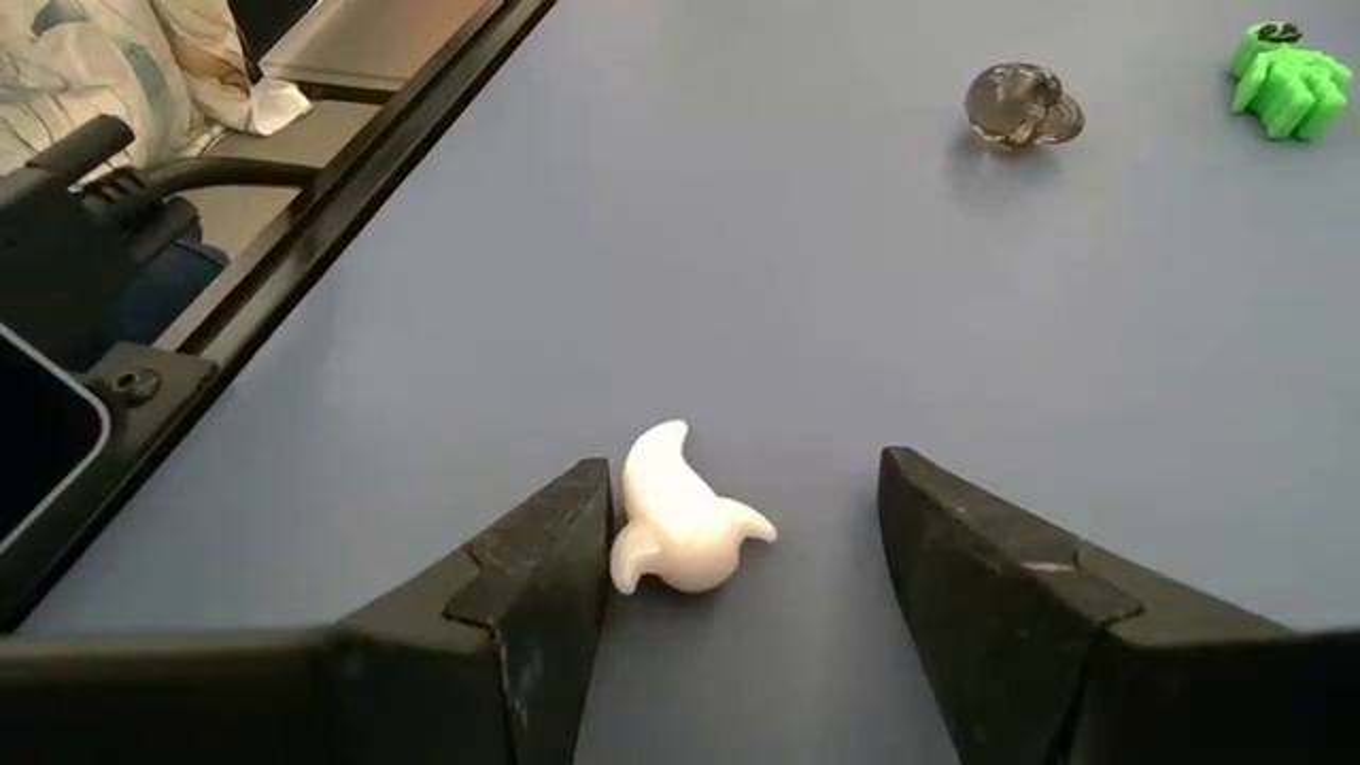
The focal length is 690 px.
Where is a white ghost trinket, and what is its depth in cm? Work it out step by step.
Position in the image: (685, 511)
Edge pixels: (623, 473), (720, 586)
Size in pixels = √((720 - 623)² + (586 - 473)²) = 149 px
Real size ≈ 2.3 cm
Depth = focal length · real size / size in pixels = 690 · 2.3 / 149 = 10.7 cm
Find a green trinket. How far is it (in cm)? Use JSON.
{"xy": [1286, 75], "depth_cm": 15.7}
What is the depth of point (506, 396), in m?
0.13
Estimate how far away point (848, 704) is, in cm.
9.3
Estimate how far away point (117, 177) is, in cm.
11.9
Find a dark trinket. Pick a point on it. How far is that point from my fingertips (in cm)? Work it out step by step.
Where the fingertips would meet: pixel (739, 500), depth ≈ 10.9 cm
Dark trinket: pixel (1021, 103), depth ≈ 15.5 cm
Ahead = object depth - fingertip depth = 15.5 - 10.9 = 4.6 cm
Right of the fingertips ≈ 6.8 cm
Down from the fingertips ≈ -8.2 cm
Distance = √(ahead² + right² + down²) = √(4.6² + 6.8² + (-8.2)²) = 11.6 cm
